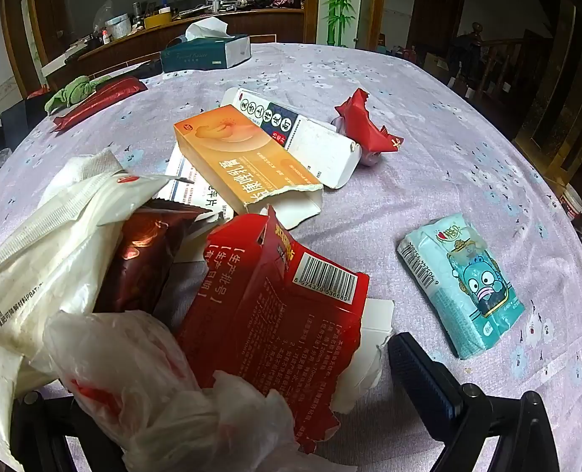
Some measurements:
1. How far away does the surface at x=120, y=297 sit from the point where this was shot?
83 millimetres
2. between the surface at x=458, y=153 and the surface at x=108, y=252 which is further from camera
the surface at x=458, y=153
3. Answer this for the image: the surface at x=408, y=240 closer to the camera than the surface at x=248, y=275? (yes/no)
no
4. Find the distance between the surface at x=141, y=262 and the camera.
93 millimetres
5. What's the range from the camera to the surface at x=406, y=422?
86 millimetres
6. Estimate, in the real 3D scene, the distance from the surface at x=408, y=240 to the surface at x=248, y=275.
87 millimetres
